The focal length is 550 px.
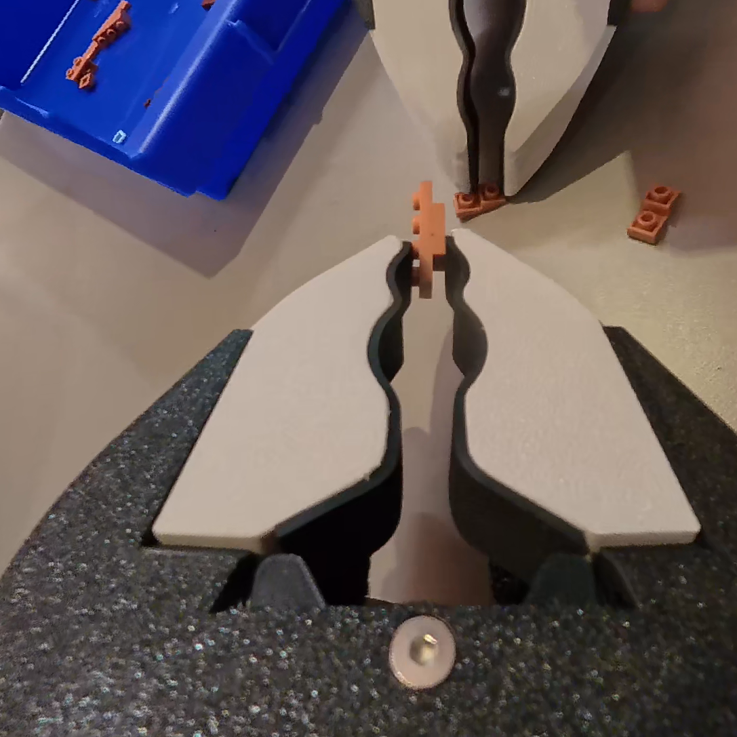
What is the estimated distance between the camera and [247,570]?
0.068m

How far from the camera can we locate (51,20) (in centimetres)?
37.4

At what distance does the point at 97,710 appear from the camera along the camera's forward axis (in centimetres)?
5.4

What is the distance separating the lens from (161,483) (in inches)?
2.99

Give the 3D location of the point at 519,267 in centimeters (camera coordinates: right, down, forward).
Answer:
(3.1, -2.1, 10.7)

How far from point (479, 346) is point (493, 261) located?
0.025 meters

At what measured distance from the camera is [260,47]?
0.640 ft

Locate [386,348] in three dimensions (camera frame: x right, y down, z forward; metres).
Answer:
(0.004, -0.005, 0.104)

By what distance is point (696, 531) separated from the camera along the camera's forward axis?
64 mm

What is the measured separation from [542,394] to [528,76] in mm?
97

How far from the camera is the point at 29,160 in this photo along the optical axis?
0.348m

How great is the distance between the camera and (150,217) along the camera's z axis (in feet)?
0.874

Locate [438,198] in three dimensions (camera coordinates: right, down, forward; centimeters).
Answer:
(2.5, -6.0, 18.2)

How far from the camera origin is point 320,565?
0.076 meters
